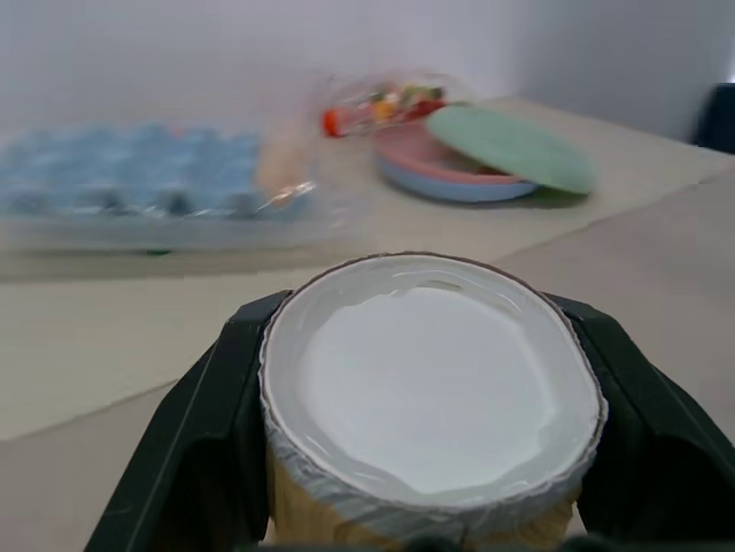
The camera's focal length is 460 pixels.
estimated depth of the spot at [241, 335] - 7.2 centimetres
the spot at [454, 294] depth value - 7.7 centimetres
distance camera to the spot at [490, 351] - 6.9 centimetres
